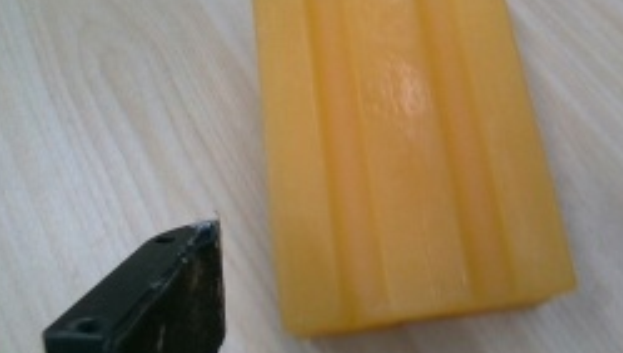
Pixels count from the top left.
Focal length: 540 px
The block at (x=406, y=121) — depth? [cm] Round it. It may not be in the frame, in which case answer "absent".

14 centimetres

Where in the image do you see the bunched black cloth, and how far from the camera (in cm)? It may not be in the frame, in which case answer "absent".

absent

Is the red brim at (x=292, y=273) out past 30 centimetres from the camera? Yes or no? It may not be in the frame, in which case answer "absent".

absent

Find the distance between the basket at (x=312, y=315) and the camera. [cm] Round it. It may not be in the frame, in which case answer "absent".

absent

